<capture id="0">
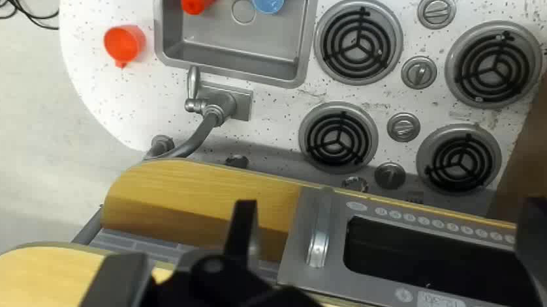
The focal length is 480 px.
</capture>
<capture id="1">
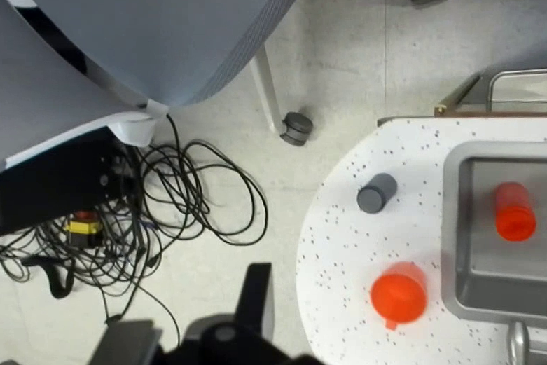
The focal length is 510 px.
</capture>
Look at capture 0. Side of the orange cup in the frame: left.
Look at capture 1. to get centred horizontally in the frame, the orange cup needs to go left.
